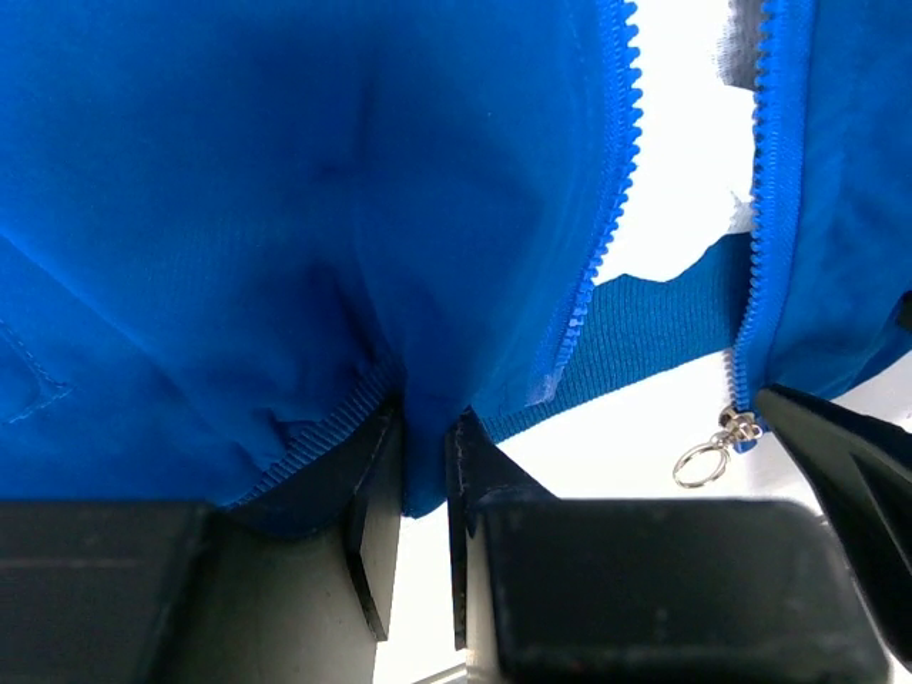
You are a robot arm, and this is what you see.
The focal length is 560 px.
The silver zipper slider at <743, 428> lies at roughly 19.4 centimeters from the camera.
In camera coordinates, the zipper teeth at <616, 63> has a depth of 11.4 centimeters.
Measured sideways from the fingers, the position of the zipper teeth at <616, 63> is 4.0 centimeters to the right.
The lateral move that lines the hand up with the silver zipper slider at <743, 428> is 10.9 centimeters to the right.
